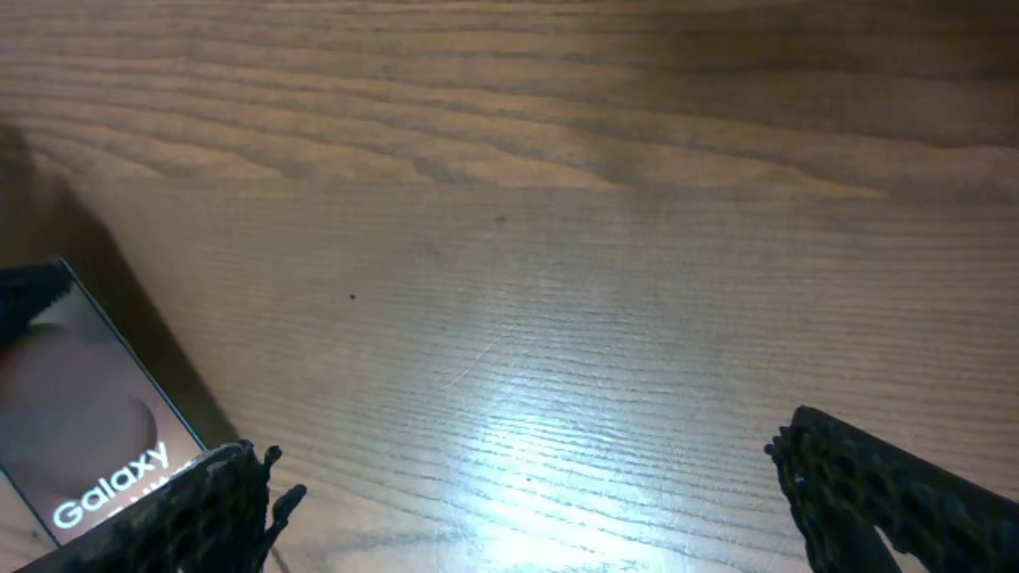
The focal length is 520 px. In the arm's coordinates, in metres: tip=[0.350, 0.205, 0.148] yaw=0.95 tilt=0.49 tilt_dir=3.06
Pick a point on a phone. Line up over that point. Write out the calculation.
Phone: pixel (101, 440)
Where the gripper would land: (593, 355)
Error right in the image ≈ -0.274 m
Error up in the image ≈ -0.058 m
Image right, in the arm's axes = (cos(yaw), sin(yaw)) = (cos(0.95), sin(0.95)) = (0.582, 0.813)
Image up, in the arm's axes = (-sin(yaw), cos(yaw)) = (-0.813, 0.582)
Move = error right * image right + error up * image up = -0.274 * (0.582, 0.813) + (-0.058) * (-0.813, 0.582) = (-0.112, -0.257) m
Goal = tip + move = (0.350, 0.205) + (-0.112, -0.257) = (0.238, -0.052) m
Distance to move = sqrt((-0.112)^2 + (-0.257)^2) = 0.280 m
Lined up already (within 0.02 m)? 0.280 >= 0.02, so no
